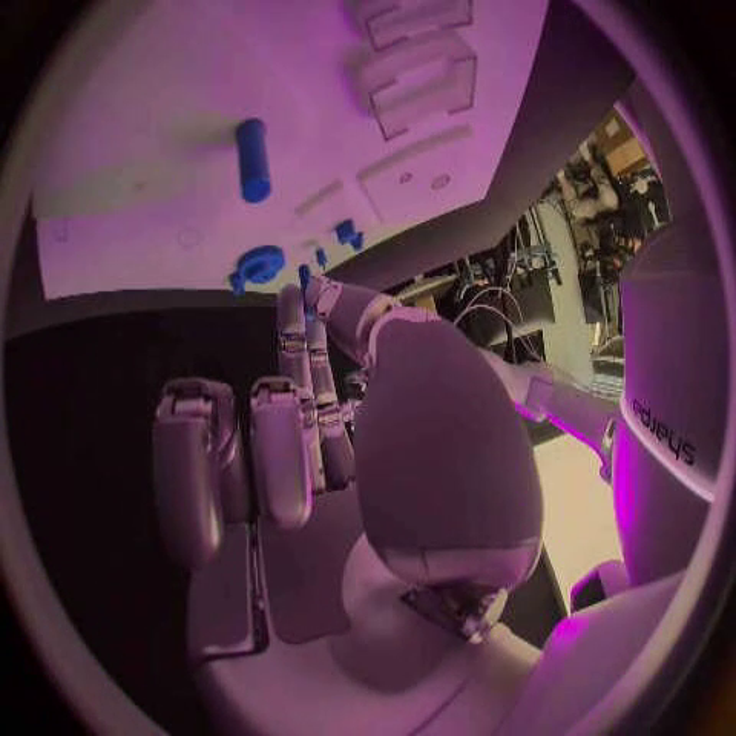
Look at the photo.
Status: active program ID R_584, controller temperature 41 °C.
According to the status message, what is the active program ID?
R_584

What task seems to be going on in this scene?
A robot hand seems to be picking up or assembling small blue parts at a table.

How far from the spot at (x=503, y=181) is the cylinder at (x=252, y=160)? No need to be exact.
about 33cm

Between the spot at (x=446, y=152) and the spot at (x=503, y=181), which is at greater depth?
the spot at (x=503, y=181)

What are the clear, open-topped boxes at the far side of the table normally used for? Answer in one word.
Storage

At what distance from the camera does the spot at (x=454, y=195) appear? No need to be exact.
about 23cm

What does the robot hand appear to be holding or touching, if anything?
It appears to be holding a small blue part at its fingertips.

Hey, which is nearer the camera, the spot at (x=331, y=189) or the cylinder at (x=252, y=160)?
the cylinder at (x=252, y=160)

